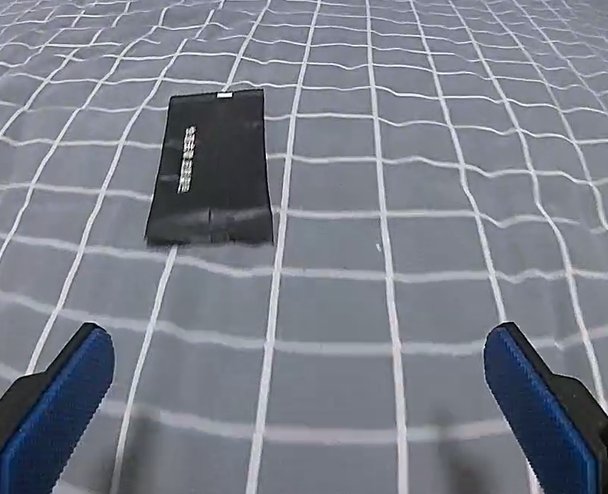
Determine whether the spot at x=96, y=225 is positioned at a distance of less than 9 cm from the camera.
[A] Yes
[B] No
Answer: [B]
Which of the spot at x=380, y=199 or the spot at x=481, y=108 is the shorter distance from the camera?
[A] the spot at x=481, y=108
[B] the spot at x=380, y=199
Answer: [B]
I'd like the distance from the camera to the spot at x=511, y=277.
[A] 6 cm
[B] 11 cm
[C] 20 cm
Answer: [C]
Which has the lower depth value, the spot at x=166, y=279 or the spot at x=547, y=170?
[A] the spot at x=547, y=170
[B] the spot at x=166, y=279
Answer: [B]
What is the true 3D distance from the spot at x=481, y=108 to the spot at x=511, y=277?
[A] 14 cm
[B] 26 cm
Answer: [A]
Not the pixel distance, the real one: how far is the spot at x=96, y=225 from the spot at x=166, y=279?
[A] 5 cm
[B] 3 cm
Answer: [A]
